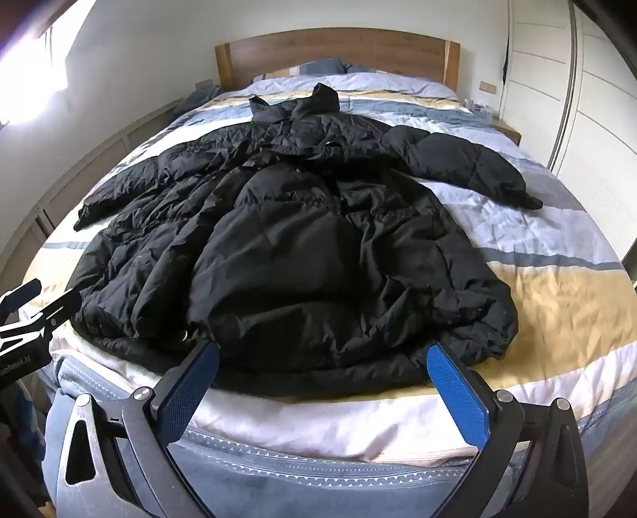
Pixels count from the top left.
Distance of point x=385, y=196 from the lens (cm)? Estimated at 30.1 cm.
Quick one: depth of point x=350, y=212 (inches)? It's about 11.6 in away.
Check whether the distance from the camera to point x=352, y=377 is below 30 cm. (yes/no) Yes
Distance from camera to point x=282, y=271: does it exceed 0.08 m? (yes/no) Yes
